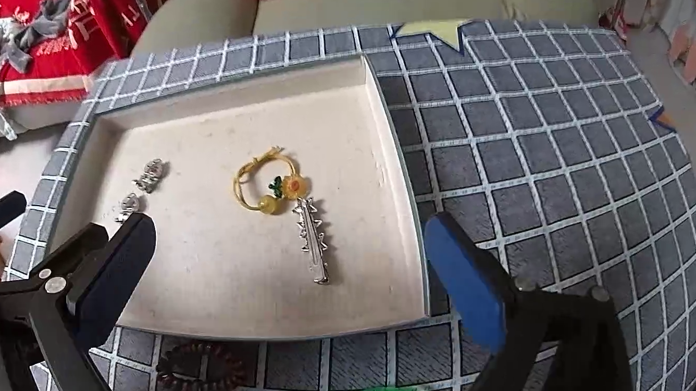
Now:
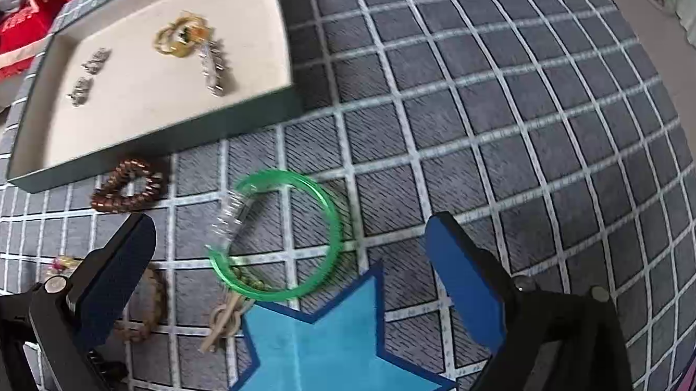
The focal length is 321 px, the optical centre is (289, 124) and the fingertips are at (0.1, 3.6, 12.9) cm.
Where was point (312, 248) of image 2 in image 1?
out of view
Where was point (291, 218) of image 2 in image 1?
out of view
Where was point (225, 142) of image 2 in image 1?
[328, 340]
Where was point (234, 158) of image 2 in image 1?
[337, 360]
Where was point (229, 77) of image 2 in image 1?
[334, 262]
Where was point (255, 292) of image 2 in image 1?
out of view
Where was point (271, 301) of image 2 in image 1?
out of view
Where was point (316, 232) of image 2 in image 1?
out of view
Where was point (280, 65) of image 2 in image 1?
[397, 257]
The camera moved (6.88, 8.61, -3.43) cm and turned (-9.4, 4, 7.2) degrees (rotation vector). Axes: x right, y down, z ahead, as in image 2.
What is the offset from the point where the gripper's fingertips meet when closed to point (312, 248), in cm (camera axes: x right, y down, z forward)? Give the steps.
In image 1: out of view, so can't triangulate
Depth by eye ≈ 16.7 cm
Right of the camera ≈ 1.3 cm
Down from the camera ≈ 6.8 cm
Offset = (right, down, depth) - fingertips = (1.3, 6.8, 16.7) - (0.1, 3.6, 12.9) = (1.2, 3.2, 3.8) cm
Between the fingers? no
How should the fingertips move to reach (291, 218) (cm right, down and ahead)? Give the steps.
In image 1: out of view, so can't triangulate
Depth by eye ≈ 17.8 cm
Right of the camera ≈ 0.1 cm
Down from the camera ≈ 5.4 cm
Offset = (right, down, depth) - fingertips = (0.1, 5.4, 17.8) - (0.1, 3.6, 12.9) = (0.0, 1.8, 4.9) cm
Between the fingers? no
